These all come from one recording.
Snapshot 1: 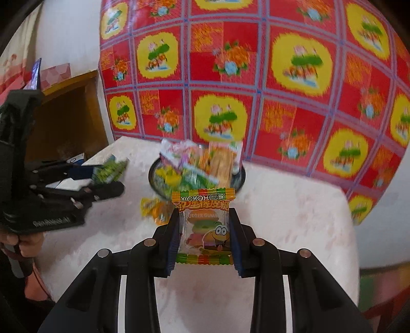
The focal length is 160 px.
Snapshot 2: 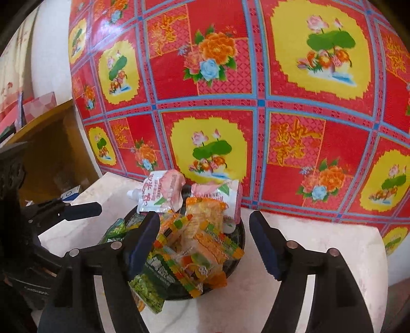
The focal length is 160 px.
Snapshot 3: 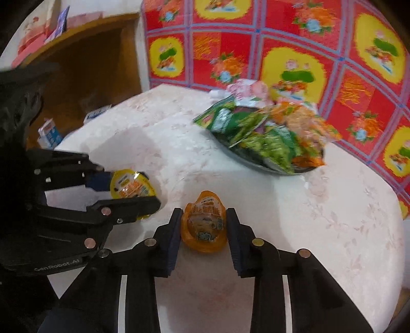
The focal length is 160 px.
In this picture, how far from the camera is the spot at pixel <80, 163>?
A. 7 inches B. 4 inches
B
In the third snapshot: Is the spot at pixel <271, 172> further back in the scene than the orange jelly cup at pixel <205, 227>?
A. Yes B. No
A
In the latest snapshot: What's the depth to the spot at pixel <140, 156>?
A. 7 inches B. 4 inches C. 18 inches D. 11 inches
A
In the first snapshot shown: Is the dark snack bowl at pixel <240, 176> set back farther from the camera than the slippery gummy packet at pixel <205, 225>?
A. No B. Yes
B
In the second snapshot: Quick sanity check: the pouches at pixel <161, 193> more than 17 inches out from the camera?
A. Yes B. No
B
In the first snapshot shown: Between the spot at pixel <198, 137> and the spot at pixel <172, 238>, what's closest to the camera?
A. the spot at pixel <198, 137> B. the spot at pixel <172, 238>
B
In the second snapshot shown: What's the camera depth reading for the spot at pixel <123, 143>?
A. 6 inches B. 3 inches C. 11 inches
C
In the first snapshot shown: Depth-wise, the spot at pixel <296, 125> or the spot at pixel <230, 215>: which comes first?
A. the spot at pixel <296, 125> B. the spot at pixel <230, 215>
B
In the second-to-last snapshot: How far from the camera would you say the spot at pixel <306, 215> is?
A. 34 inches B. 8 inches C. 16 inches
B
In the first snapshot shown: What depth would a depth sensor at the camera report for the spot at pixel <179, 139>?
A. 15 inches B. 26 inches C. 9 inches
A
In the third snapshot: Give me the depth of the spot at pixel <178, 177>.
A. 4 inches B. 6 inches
B
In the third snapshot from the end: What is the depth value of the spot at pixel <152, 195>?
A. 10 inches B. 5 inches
A
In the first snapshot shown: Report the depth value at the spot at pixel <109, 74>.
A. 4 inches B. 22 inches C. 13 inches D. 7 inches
C
